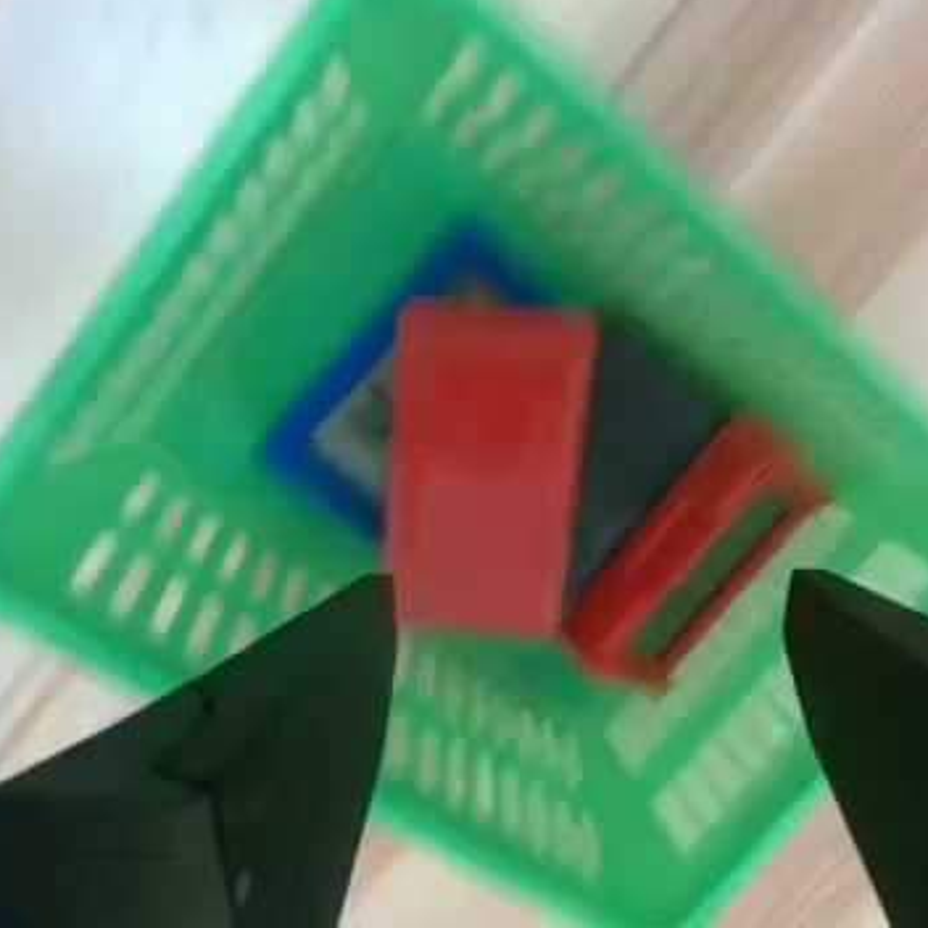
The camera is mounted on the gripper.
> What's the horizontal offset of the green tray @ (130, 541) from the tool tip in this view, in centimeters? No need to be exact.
Left by 8 cm
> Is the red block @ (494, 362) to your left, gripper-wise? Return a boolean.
True
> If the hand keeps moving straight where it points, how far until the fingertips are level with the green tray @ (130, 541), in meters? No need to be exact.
0.04 m
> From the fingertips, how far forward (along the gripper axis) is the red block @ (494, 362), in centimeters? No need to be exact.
6 cm
